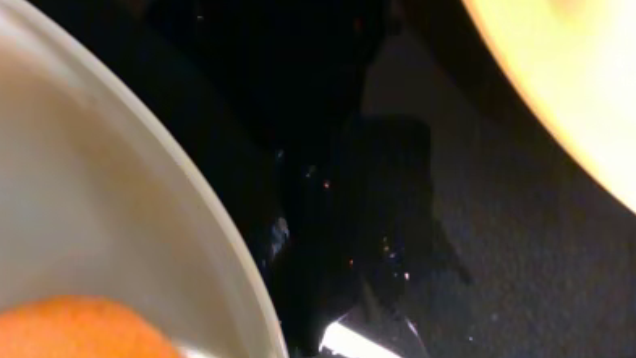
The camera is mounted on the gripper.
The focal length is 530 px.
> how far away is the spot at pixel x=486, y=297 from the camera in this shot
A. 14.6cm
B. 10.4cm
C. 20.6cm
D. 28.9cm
B
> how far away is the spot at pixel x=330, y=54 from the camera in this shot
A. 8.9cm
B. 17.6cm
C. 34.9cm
A
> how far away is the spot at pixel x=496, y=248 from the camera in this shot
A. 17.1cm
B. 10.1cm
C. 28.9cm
B
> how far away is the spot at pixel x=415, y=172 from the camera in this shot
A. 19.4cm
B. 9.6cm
B
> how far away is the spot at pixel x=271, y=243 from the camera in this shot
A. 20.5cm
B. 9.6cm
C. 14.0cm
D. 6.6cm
B
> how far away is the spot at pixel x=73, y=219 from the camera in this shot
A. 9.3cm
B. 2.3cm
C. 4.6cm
A
